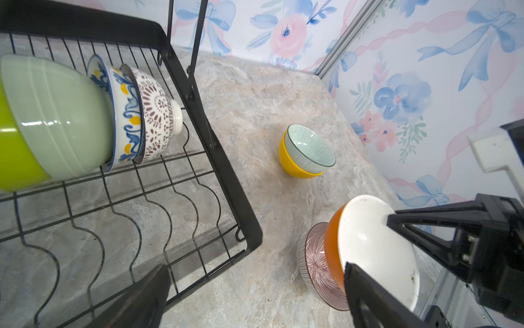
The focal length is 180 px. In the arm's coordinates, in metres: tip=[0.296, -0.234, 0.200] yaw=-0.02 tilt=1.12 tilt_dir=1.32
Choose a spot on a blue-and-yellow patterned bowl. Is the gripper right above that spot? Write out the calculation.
Blue-and-yellow patterned bowl: pixel (110, 79)
Where the gripper would land: (196, 288)
Error right in the picture ≈ -0.129 m
Error up in the picture ≈ 0.148 m
Picture right, in the arm's axes = (cos(yaw), sin(yaw)) = (cos(-0.02), sin(-0.02)) = (1.000, -0.020)
Picture up, in the arm's axes = (-sin(yaw), cos(yaw)) = (0.020, 1.000)
Move = error right × picture right + error up × picture up = -0.129 × (1.000, -0.020) + 0.148 × (0.020, 1.000) = (-0.126, 0.151) m
New position = tip + move = (0.296, -0.234) + (-0.126, 0.151) = (0.170, -0.083) m
Distance to move = √((-0.126)² + 0.151²) = 0.197 m
Lined up (within 0.02 m)? 0.197 ≥ 0.02, so no
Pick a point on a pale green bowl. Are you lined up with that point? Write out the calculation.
Pale green bowl: pixel (60, 107)
Where the gripper would land: (196, 288)
Error right in the picture ≈ -0.152 m
Error up in the picture ≈ 0.113 m
Picture right, in the arm's axes = (cos(yaw), sin(yaw)) = (cos(-0.02), sin(-0.02)) = (1.000, -0.020)
Picture up, in the arm's axes = (-sin(yaw), cos(yaw)) = (0.020, 1.000)
Move = error right × picture right + error up × picture up = -0.152 × (1.000, -0.020) + 0.113 × (0.020, 1.000) = (-0.150, 0.116) m
New position = tip + move = (0.296, -0.234) + (-0.150, 0.116) = (0.146, -0.118) m
Distance to move = √((-0.150)² + 0.116²) = 0.190 m
Lined up (within 0.02 m)? 0.190 ≥ 0.02, so no
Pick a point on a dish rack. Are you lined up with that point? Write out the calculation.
Dish rack: pixel (79, 228)
Where the gripper would land: (196, 288)
Error right in the picture ≈ -0.138 m
Error up in the picture ≈ 0.050 m
Picture right, in the arm's axes = (cos(yaw), sin(yaw)) = (cos(-0.02), sin(-0.02)) = (1.000, -0.020)
Picture up, in the arm's axes = (-sin(yaw), cos(yaw)) = (0.020, 1.000)
Move = error right × picture right + error up × picture up = -0.138 × (1.000, -0.020) + 0.050 × (0.020, 1.000) = (-0.137, 0.053) m
New position = tip + move = (0.296, -0.234) + (-0.137, 0.053) = (0.159, -0.181) m
Distance to move = √((-0.137)² + 0.053²) = 0.147 m
Lined up (within 0.02 m)? 0.147 ≥ 0.02, so no
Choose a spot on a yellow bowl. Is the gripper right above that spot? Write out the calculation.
Yellow bowl: pixel (292, 169)
Where the gripper would land: (196, 288)
Error right in the picture ≈ 0.135 m
Error up in the picture ≈ 0.180 m
Picture right, in the arm's axes = (cos(yaw), sin(yaw)) = (cos(-0.02), sin(-0.02)) = (1.000, -0.020)
Picture up, in the arm's axes = (-sin(yaw), cos(yaw)) = (0.020, 1.000)
Move = error right × picture right + error up × picture up = 0.135 × (1.000, -0.020) + 0.180 × (0.020, 1.000) = (0.139, 0.177) m
New position = tip + move = (0.296, -0.234) + (0.139, 0.177) = (0.435, -0.057) m
Distance to move = √(0.139² + 0.177²) = 0.225 m
Lined up (within 0.02 m)? 0.225 ≥ 0.02, so no
